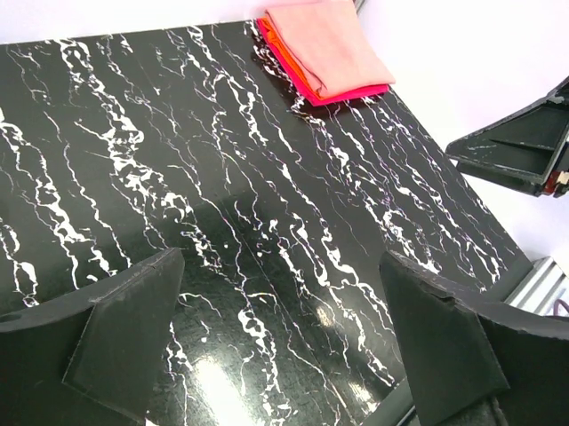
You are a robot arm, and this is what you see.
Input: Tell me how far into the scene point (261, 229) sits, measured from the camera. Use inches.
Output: 20.1 inches
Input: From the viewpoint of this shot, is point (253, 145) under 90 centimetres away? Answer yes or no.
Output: yes
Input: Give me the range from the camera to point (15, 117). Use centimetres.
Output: 45.2 centimetres
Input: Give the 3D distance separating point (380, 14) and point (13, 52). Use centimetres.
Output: 73.1 centimetres
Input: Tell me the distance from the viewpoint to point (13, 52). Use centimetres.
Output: 49.2 centimetres
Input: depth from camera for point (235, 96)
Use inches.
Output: 23.9 inches
